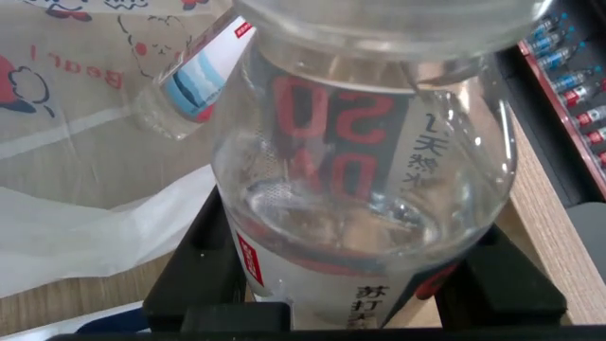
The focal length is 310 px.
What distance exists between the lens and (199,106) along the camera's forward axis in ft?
0.823

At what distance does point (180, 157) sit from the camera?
11.26 inches

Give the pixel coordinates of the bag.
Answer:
(85,198)

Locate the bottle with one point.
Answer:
(360, 170)

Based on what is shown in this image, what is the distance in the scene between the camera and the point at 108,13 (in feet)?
0.869
